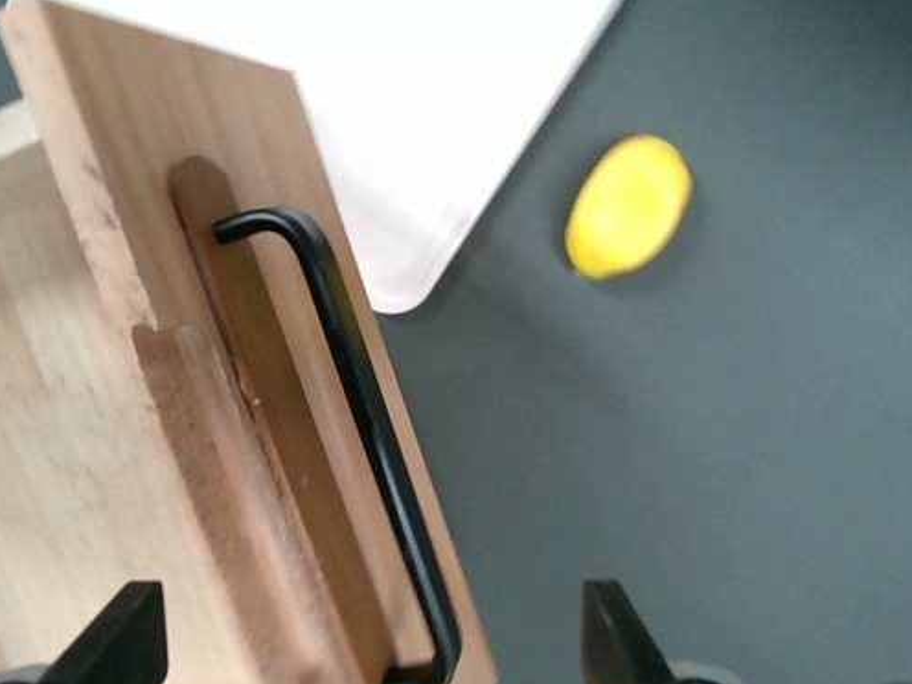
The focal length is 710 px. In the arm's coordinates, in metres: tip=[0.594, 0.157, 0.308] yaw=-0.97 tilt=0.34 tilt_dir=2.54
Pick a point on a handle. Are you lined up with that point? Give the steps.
Handle: pixel (381, 442)
Where the gripper would land: (558, 310)
Offset right in the picture ≈ -0.016 m
Offset up in the picture ≈ 0.014 m, after correcting for the viewing angle (in raw pixels, the point is below the landing spot)
Picture right, in the arm's axes = (cos(yaw), sin(yaw)) = (cos(-0.97), sin(-0.97)) = (0.565, -0.825)
Picture up, in the arm's axes = (-sin(yaw), cos(yaw)) = (0.825, 0.565)
Move = offset right * picture right + offset up * picture up = -0.016 * (0.565, -0.825) + 0.014 * (0.825, 0.565) = (0.003, 0.021) m
Target = tip + move = (0.594, 0.157) + (0.003, 0.021) = (0.597, 0.178) m
Length of the move = sqrt(0.003^2 + 0.021^2) = 0.021 m
Lined up (within 0.02 m)? 0.021 >= 0.02, so no
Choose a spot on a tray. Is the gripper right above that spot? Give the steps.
Tray: pixel (366, 37)
Where the gripper would land: (558, 310)
Offset right in the picture ≈ -0.124 m
Offset up in the picture ≈ 0.171 m
Picture right, in the arm's axes = (cos(yaw), sin(yaw)) = (cos(-0.97), sin(-0.97)) = (0.565, -0.825)
Picture up, in the arm's axes = (-sin(yaw), cos(yaw)) = (0.825, 0.565)
Move = offset right * picture right + offset up * picture up = -0.124 * (0.565, -0.825) + 0.171 * (0.825, 0.565) = (0.071, 0.199) m
Target = tip + move = (0.594, 0.157) + (0.071, 0.199) = (0.665, 0.356) m
Length of the move = sqrt(0.071^2 + 0.199^2) = 0.211 m
Lined up (within 0.02 m)? 0.211 >= 0.02, so no
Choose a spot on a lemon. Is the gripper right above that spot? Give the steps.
Lemon: pixel (627, 205)
Where the gripper would land: (558, 310)
Offset right in the picture ≈ 0.041 m
Offset up in the picture ≈ 0.069 m
Picture right, in the arm's axes = (cos(yaw), sin(yaw)) = (cos(-0.97), sin(-0.97)) = (0.565, -0.825)
Picture up, in the arm's axes = (-sin(yaw), cos(yaw)) = (0.825, 0.565)
Move = offset right * picture right + offset up * picture up = 0.041 * (0.565, -0.825) + 0.069 * (0.825, 0.565) = (0.080, 0.005) m
Target = tip + move = (0.594, 0.157) + (0.080, 0.005) = (0.674, 0.162) m
Length of the move = sqrt(0.080^2 + 0.005^2) = 0.080 m
Lined up (within 0.02 m)? 0.080 >= 0.02, so no
